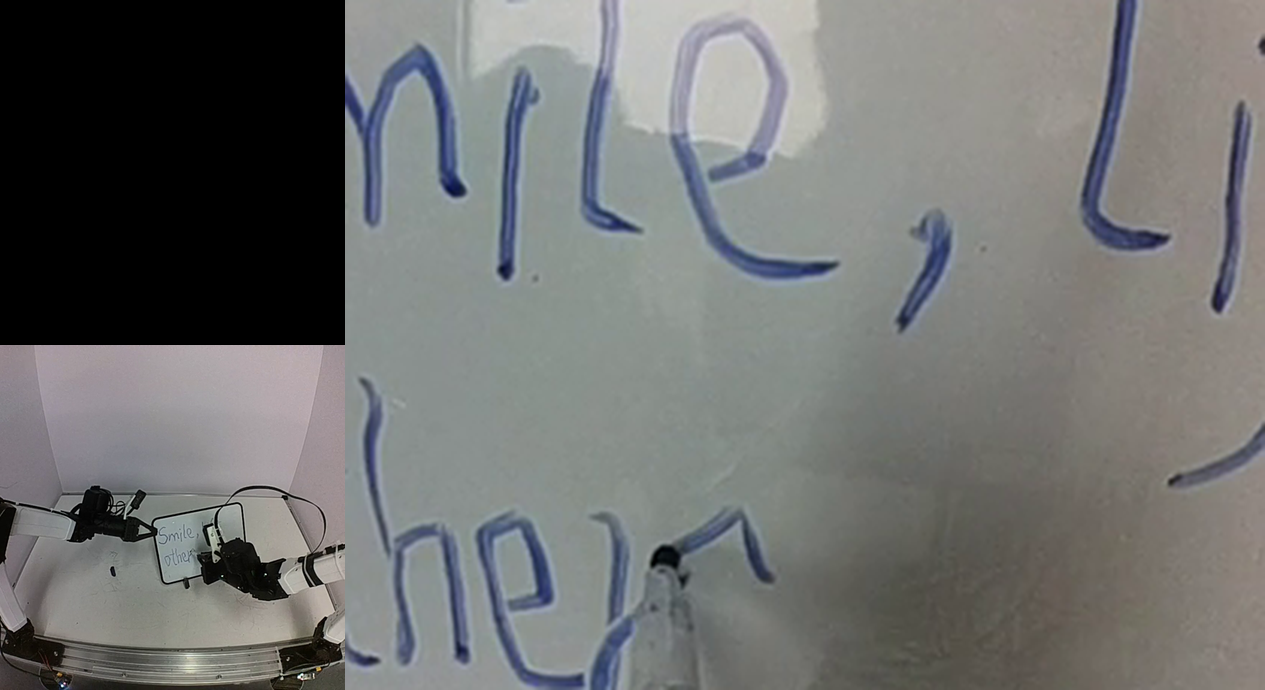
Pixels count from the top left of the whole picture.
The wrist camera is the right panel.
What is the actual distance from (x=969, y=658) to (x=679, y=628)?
0.04 m

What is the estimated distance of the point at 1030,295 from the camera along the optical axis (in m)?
0.13

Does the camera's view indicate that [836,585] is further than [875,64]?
Yes

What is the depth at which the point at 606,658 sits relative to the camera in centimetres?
15.2

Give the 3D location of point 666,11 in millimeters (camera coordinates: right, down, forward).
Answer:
(-16, -40, 120)

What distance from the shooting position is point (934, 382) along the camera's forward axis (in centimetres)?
13.2

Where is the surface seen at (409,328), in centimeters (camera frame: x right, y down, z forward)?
(-5.4, -0.2, 13.6)

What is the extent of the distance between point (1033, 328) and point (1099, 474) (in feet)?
0.07

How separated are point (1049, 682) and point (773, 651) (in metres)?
0.04

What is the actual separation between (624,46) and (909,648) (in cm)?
9.1

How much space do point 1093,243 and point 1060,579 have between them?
47 mm

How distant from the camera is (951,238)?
126 mm

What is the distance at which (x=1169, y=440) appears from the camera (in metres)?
0.13

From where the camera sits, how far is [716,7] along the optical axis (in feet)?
0.39

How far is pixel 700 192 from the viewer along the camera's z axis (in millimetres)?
127

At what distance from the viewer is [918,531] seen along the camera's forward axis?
0.457 feet

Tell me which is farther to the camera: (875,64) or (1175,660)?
(1175,660)

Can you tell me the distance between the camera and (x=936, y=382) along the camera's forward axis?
13.2cm

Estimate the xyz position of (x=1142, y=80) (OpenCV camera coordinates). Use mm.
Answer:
(41, -31, 118)
